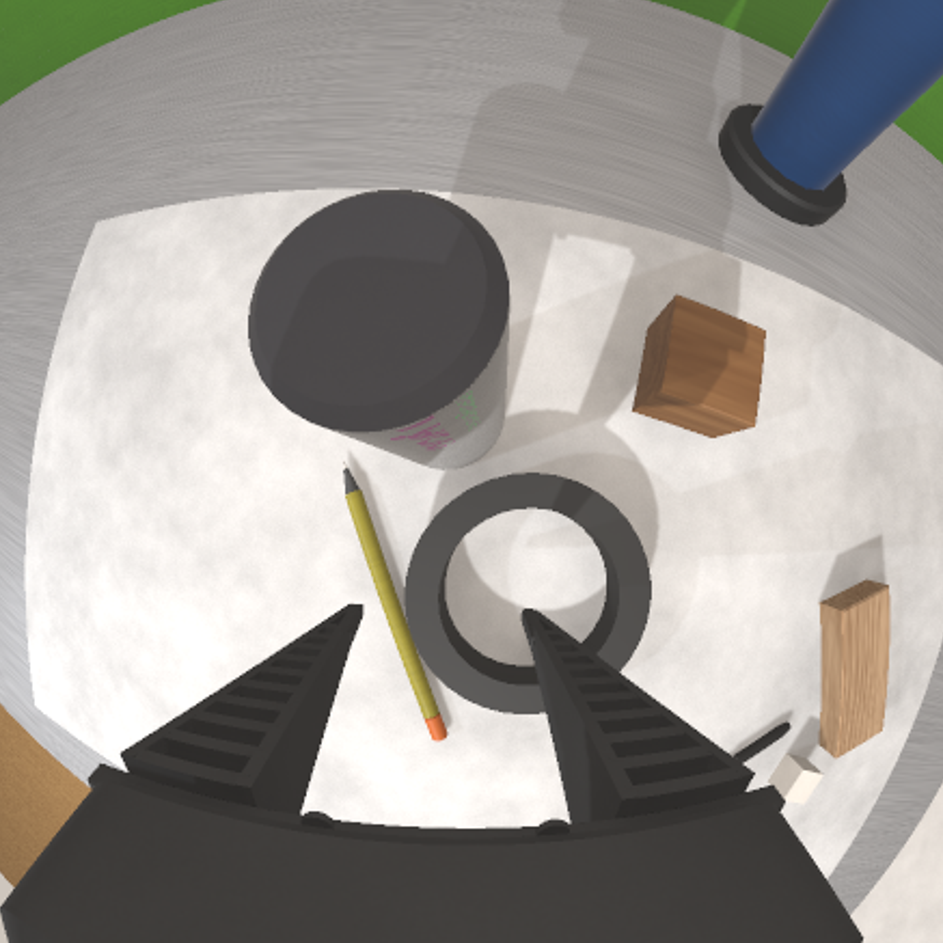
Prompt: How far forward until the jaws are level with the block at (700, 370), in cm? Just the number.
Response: 1.2

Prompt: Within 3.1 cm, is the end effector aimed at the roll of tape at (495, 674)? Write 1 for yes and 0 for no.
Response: 0

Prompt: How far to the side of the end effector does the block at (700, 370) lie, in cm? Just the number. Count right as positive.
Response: +9.9

